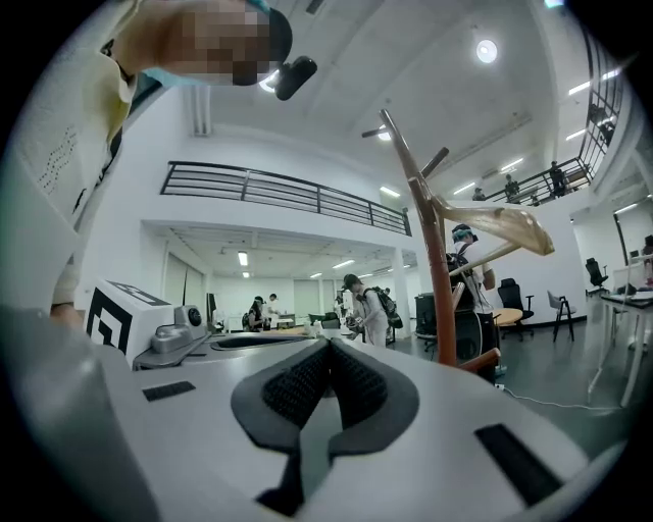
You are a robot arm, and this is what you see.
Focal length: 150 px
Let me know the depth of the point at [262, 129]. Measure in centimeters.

293.6 centimeters

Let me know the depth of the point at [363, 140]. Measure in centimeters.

346.9 centimeters

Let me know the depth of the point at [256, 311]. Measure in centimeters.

321.1 centimeters

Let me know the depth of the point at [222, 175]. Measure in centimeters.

253.9 centimeters

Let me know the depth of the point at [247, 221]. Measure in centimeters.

249.8 centimeters

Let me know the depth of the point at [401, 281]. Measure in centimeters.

396.5 centimeters

